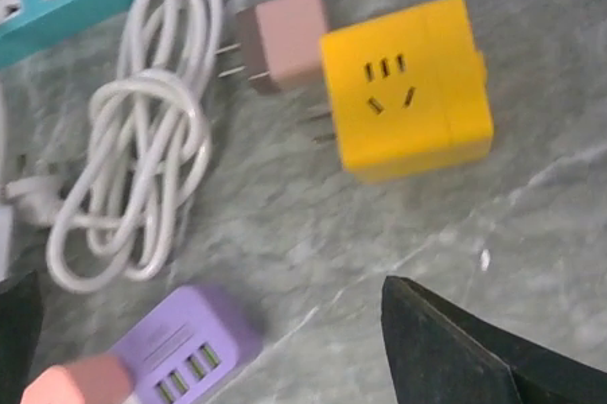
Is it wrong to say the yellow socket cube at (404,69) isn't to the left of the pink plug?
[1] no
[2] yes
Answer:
1
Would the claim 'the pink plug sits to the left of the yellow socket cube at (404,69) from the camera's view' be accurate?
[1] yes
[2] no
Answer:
1
